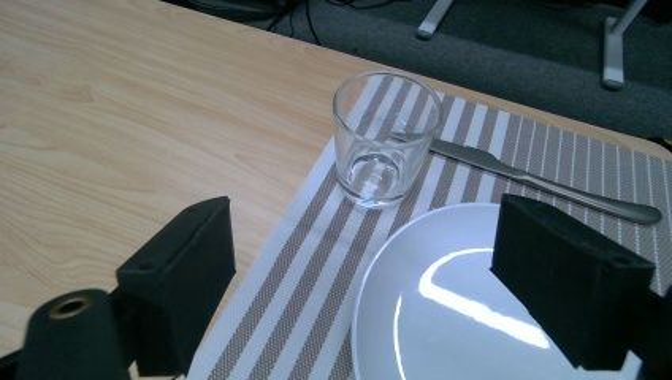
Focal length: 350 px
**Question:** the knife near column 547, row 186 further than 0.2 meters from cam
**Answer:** yes

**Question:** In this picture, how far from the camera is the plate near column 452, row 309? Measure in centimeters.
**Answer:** 23.5 centimeters, roughly.

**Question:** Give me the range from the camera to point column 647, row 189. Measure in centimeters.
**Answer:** 29.9 centimeters, roughly.

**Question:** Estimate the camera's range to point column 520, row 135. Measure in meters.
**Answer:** Estimated at 0.332 meters.

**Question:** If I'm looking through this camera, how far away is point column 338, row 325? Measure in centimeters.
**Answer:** 23.3 centimeters.

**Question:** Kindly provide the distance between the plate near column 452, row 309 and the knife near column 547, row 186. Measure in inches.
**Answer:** My estimate is 5.7 inches.

